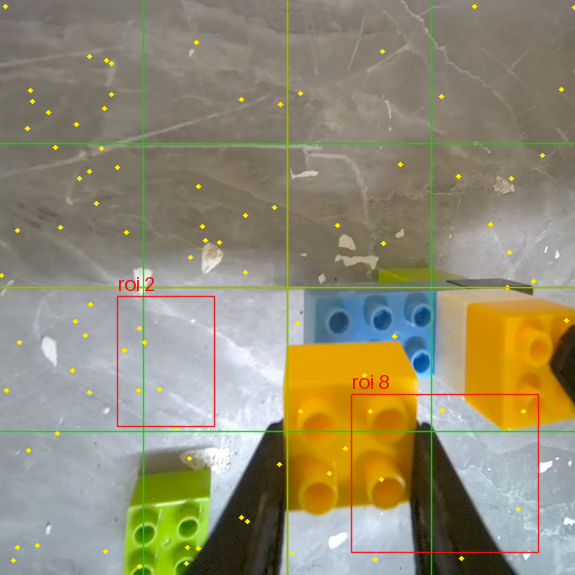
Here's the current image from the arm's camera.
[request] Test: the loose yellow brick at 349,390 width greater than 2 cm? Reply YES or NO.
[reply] YES
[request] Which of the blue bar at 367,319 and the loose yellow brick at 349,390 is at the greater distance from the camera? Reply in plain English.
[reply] Between the blue bar at 367,319 and the loose yellow brick at 349,390, the more distant from the lens is the blue bar.
